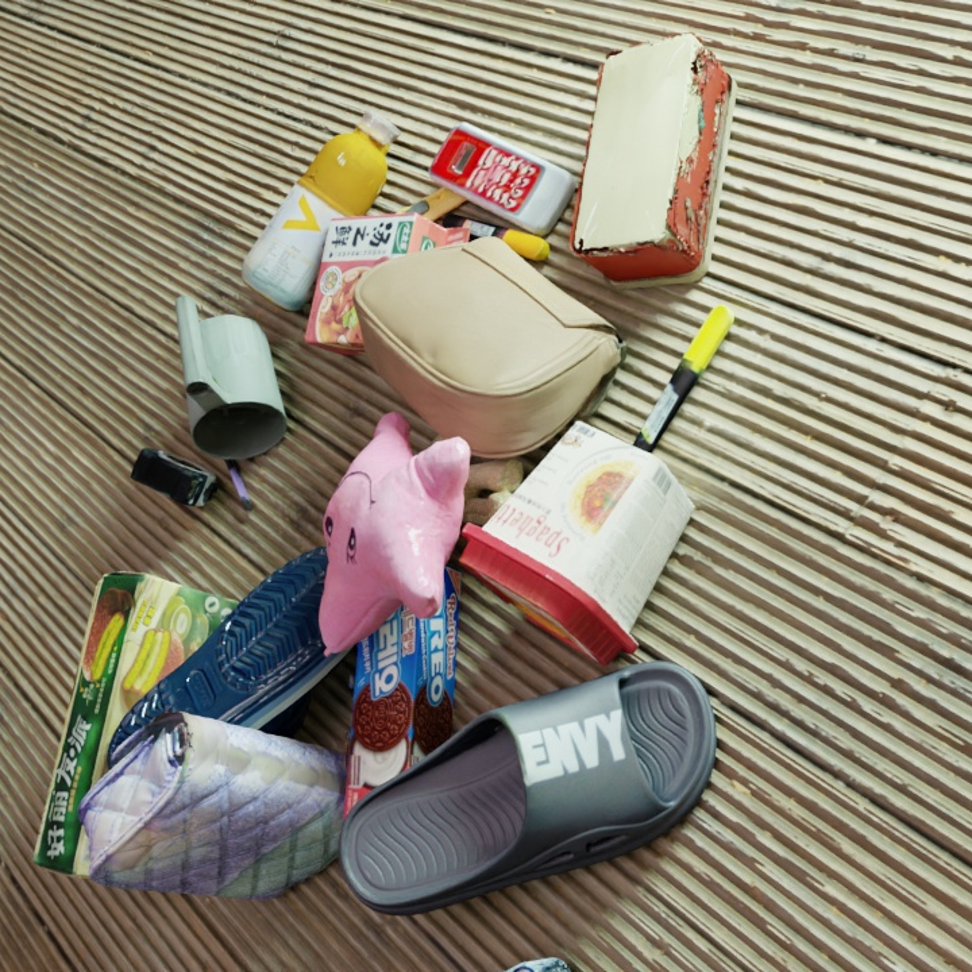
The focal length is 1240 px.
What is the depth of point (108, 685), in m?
0.98
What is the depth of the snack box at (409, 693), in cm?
90.1
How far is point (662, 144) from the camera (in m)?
0.86
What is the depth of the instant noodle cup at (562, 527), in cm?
82.2
